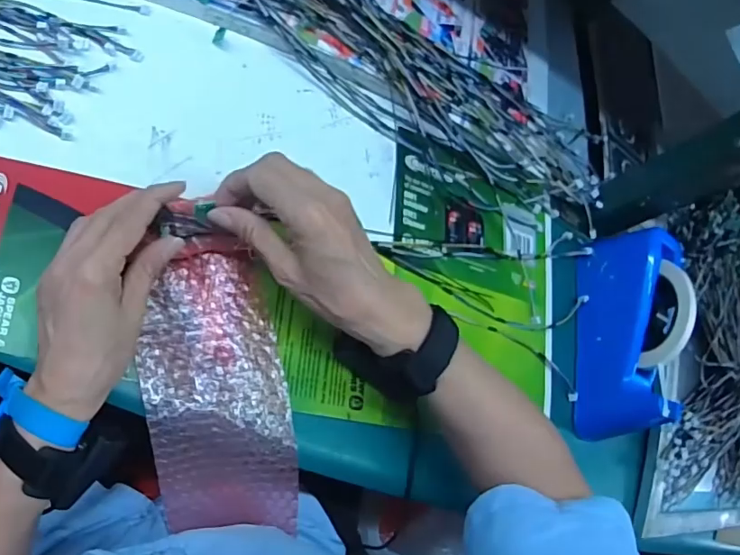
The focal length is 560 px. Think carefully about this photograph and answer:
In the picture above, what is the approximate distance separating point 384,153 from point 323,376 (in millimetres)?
203

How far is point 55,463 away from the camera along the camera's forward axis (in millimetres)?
271

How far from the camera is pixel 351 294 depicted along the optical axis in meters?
0.33

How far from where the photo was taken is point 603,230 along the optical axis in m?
0.56

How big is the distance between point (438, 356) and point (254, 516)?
18.7 centimetres

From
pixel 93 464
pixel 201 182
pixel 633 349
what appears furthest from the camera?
pixel 633 349

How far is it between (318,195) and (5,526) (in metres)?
0.27

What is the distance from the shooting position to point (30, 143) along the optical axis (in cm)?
33.0

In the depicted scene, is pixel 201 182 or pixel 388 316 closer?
pixel 388 316

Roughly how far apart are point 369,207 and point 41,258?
26.2 cm

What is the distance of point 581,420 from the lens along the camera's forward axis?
20.79 inches

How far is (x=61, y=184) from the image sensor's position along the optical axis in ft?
1.11

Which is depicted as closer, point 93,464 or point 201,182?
point 93,464

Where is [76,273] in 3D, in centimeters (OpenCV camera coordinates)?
(-16.0, -0.3, 27.3)

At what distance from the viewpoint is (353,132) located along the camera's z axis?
0.47 m

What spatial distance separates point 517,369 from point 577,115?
0.32 m

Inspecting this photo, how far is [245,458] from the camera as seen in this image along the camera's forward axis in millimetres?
363

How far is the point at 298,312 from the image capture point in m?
0.40

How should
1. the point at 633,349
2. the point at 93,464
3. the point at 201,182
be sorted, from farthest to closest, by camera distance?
the point at 633,349 → the point at 201,182 → the point at 93,464

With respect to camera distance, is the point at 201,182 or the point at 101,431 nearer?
the point at 101,431

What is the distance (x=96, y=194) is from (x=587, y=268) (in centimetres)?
48.6

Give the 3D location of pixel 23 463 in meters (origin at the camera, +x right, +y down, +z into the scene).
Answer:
(-0.191, 0.108, 0.255)

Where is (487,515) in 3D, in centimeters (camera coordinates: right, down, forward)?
(8.3, 14.7, 32.7)
